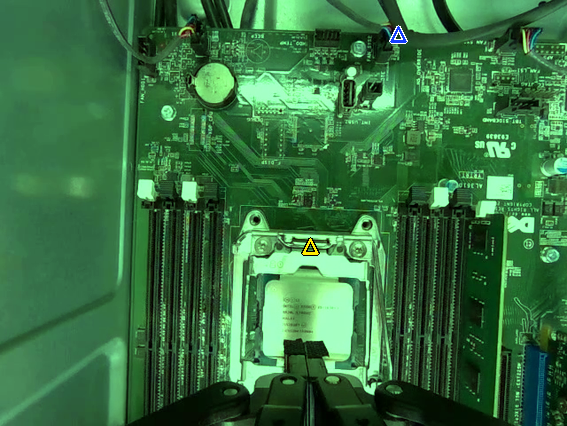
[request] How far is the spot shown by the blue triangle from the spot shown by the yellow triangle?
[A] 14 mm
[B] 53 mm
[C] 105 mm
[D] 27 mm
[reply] [C] 105 mm
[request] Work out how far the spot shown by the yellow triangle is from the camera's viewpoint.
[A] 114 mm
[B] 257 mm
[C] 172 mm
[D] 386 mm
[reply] [C] 172 mm
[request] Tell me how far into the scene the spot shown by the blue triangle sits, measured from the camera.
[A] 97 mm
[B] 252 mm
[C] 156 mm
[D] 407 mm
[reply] [C] 156 mm
